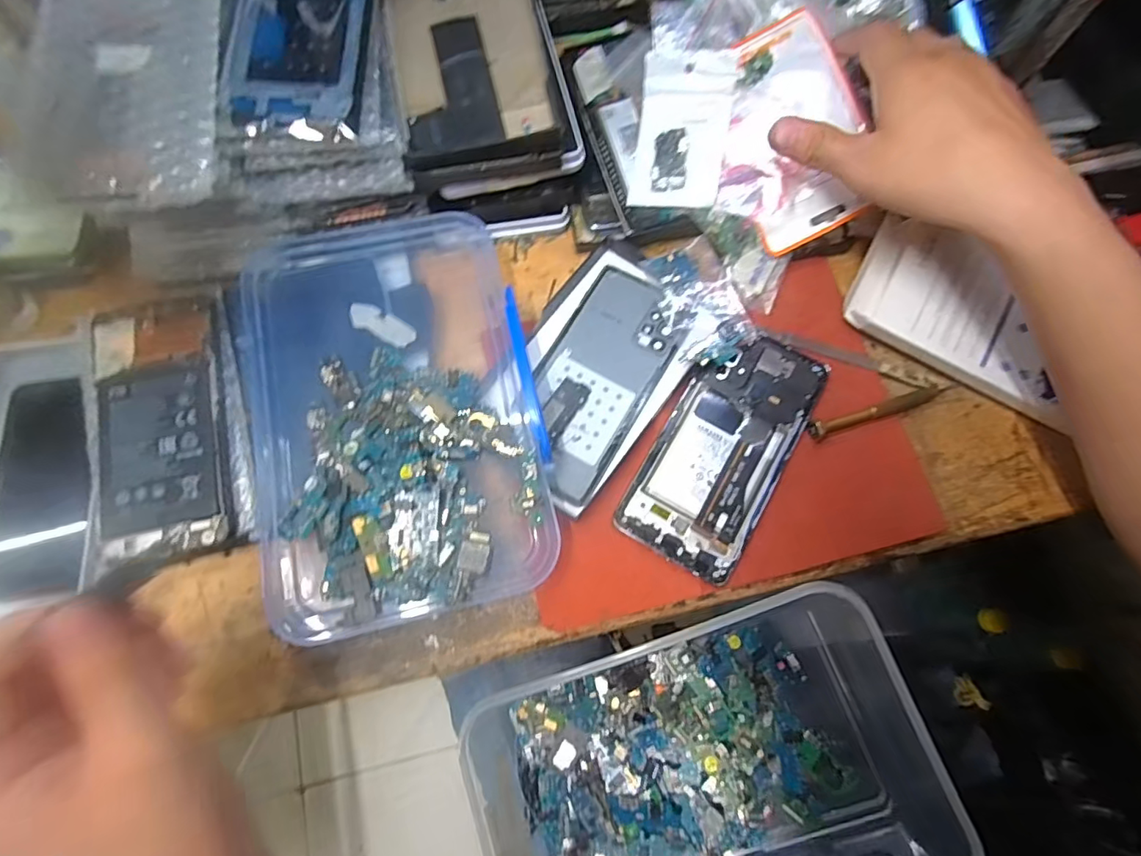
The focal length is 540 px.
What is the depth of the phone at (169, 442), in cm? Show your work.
Opposite edges: (139, 313), (161, 562)
True size across the line of sight: about 15.3 cm
Apparent size = sqrt((161 - 139)^2 + (562 - 313)^2) = 250 px
Distance = focal length * true size / apparent size = 540 * 15.3 / 250 = 33.0 cm
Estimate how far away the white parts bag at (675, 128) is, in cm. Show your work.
Opposite edges: (693, 50), (672, 208)
True size across the line of sight: about 10.6 cm
Apparent size = sqrt((693 - 672)^2 + (208 - 50)^2) = 159 px
Distance = focal length * true size / apparent size = 540 * 10.6 / 159 = 36.0 cm
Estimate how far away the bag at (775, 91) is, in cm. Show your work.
Opposite edges: (797, 9), (787, 254)
True size across the line of sight: about 16.0 cm
Apparent size = sqrt((797 - 787)^2 + (254 - 9)^2) = 245 px
Distance = focal length * true size / apparent size = 540 * 16.0 / 245 = 35.3 cm
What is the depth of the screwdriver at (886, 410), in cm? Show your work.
Opposite edges: (808, 434), (948, 389)
True size across the line of sight: about 9.5 cm
Apparent size = sqrt((948 - 808)^2 + (434 - 389)^2) = 147 px
Distance = focal length * true size / apparent size = 540 * 9.5 / 147 = 34.9 cm
